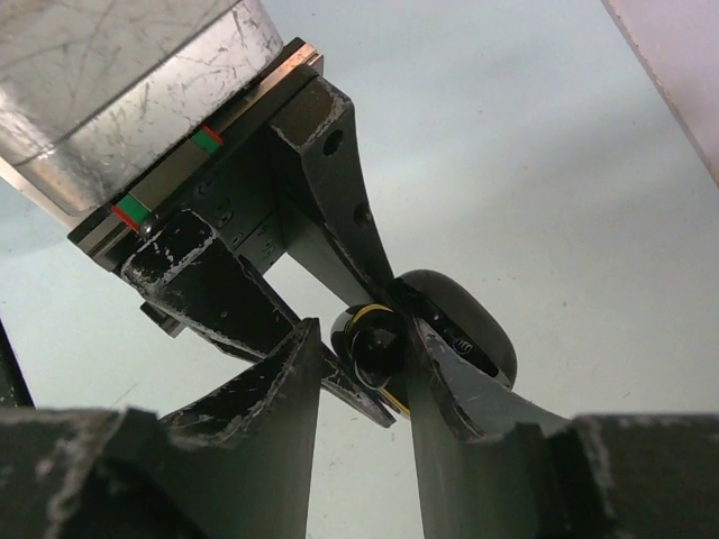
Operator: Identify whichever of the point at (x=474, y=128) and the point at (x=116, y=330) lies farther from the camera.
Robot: point at (x=474, y=128)
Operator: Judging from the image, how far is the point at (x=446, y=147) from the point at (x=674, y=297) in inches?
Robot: 11.2
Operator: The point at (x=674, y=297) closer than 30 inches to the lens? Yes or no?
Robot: Yes
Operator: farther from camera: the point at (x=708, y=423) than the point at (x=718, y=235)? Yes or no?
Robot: No
